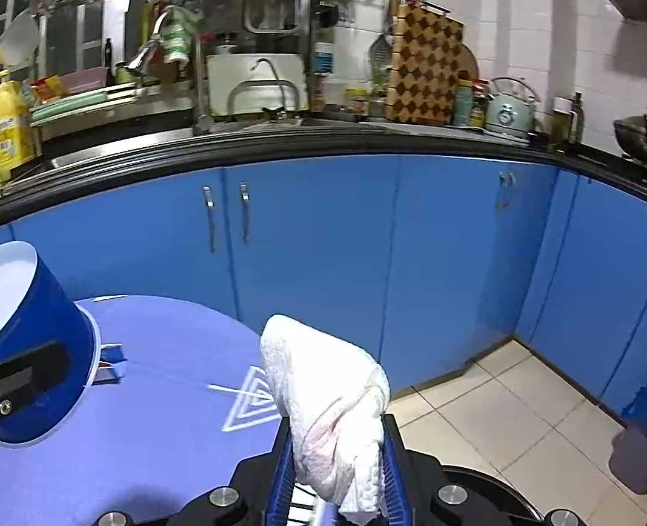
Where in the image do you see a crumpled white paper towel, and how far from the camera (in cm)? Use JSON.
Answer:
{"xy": [326, 381], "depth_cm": 10.7}

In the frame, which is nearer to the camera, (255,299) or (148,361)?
(148,361)

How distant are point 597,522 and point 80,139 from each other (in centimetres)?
178.4

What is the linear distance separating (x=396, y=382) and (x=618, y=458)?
30.66 inches

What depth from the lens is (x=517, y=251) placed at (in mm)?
1112

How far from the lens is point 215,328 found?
0.422 m

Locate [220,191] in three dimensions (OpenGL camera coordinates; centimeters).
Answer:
(-17.1, 12.5, -60.4)

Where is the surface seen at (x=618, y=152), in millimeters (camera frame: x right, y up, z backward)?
(1276, 568, -1215)

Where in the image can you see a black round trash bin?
(489, 487)

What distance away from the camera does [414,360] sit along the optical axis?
1.051 metres

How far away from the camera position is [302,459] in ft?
0.309

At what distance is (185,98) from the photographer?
97.0 cm

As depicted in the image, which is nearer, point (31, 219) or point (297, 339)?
point (297, 339)

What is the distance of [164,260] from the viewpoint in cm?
59.6

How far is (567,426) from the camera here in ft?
3.102

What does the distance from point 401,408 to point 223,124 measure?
983mm

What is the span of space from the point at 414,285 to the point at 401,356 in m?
0.231

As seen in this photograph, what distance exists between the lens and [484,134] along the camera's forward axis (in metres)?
1.338

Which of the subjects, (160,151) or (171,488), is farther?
(160,151)
